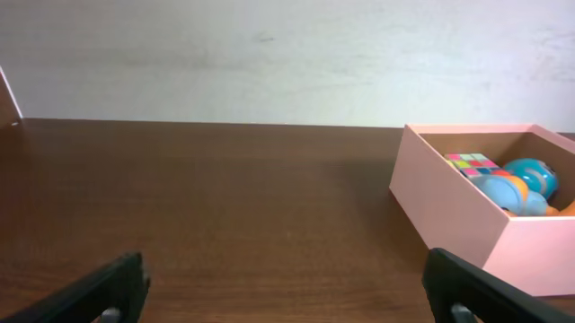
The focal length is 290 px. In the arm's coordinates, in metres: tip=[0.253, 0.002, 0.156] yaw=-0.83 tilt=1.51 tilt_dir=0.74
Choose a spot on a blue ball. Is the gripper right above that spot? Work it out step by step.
Blue ball: at (527, 169)
Going straight down, the gripper lands: below the picture
Gap right in the picture ≈ 0.297 m
Gap up in the picture ≈ 0.235 m
Picture right, in the arm's axes = (cos(yaw), sin(yaw)) = (cos(-0.83), sin(-0.83)) = (0.675, -0.738)
Picture up, in the arm's axes = (-sin(yaw), cos(yaw)) = (0.738, 0.675)
Move = gap right · picture right + gap up · picture up = 0.297 · (0.675, -0.738) + 0.235 · (0.738, 0.675) = (0.374, -0.061) m
Target = tip + move = (0.253, 0.002) + (0.374, -0.061) = (0.627, -0.059) m
Distance to move = √(0.374² + (-0.061)²) = 0.379 m
Lined up (within 0.02 m)? 0.379 ≥ 0.02, so no
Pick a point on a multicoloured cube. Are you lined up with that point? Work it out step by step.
Multicoloured cube: at (473, 164)
Going straight down, the gripper lands: below the picture
Gap right in the picture ≈ 0.247 m
Gap up in the picture ≈ 0.260 m
Picture right, in the arm's axes = (cos(yaw), sin(yaw)) = (cos(-0.83), sin(-0.83)) = (0.675, -0.738)
Picture up, in the arm's axes = (-sin(yaw), cos(yaw)) = (0.738, 0.675)
Move = gap right · picture right + gap up · picture up = 0.247 · (0.675, -0.738) + 0.260 · (0.738, 0.675) = (0.359, -0.007) m
Target = tip + move = (0.253, 0.002) + (0.359, -0.007) = (0.612, -0.005) m
Distance to move = √(0.359² + (-0.007)²) = 0.359 m
Lined up (within 0.02 m)? 0.359 ≥ 0.02, so no
